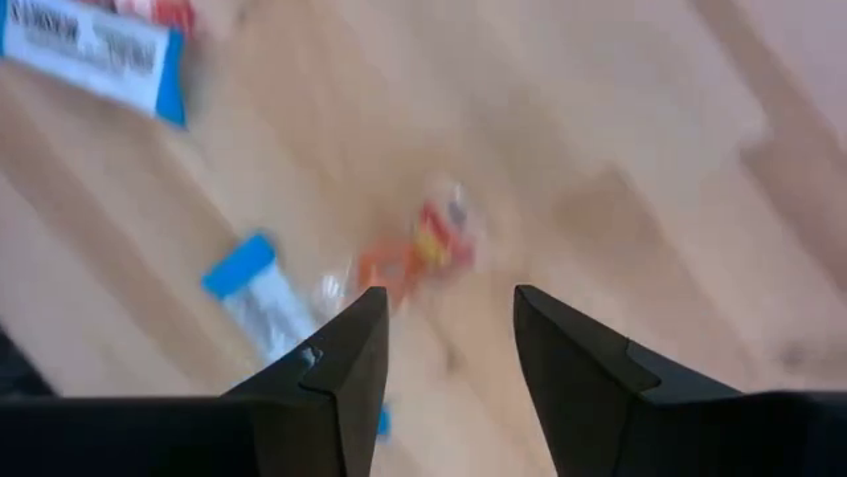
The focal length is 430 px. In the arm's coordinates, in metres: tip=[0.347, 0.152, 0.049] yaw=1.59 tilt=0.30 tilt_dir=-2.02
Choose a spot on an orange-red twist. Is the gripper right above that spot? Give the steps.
Orange-red twist: pixel (422, 255)
Going straight down, the gripper lands at: (487, 254)
Gap right in the picture ≈ -0.024 m
Gap up in the picture ≈ -0.001 m
Picture right, in the arm's axes = (cos(yaw), sin(yaw)) = (cos(1.59), sin(1.59)) = (-0.019, 1.000)
Picture up, in the arm's axes = (-sin(yaw), cos(yaw)) = (-1.000, -0.019)
Move = gap right × picture right + gap up × picture up = -0.024 × (-0.019, 1.000) + (-0.001) × (-1.000, -0.019) = (0.001, -0.024) m
New position = tip + move = (0.347, 0.152) + (0.001, -0.024) = (0.348, 0.128) m
Distance to move = √(0.001² + (-0.024)²) = 0.024 m
Lined up (within 0.02 m)? 0.024 ≥ 0.02, so no
